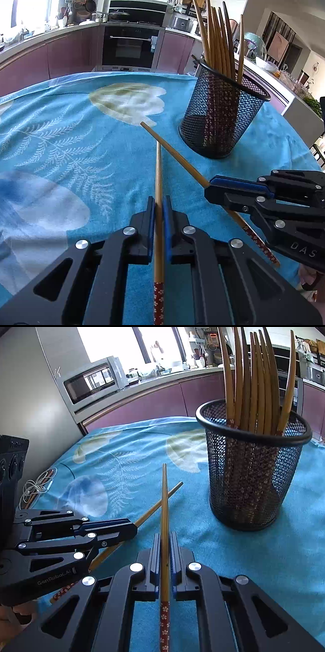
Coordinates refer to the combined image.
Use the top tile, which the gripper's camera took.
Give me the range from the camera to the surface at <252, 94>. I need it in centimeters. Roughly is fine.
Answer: About 11 centimeters from the camera.
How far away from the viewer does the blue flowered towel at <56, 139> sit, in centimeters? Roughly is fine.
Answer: That's 15 centimeters.
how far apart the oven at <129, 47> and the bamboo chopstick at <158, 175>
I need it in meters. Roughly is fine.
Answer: My estimate is 2.33 meters.
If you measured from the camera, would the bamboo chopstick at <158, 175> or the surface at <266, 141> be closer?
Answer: The closer one is the bamboo chopstick at <158, 175>.
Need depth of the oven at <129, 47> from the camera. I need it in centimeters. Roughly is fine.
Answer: Somewhere near 172 centimeters.
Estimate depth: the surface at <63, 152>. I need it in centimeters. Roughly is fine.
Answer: It's 14 centimeters away.
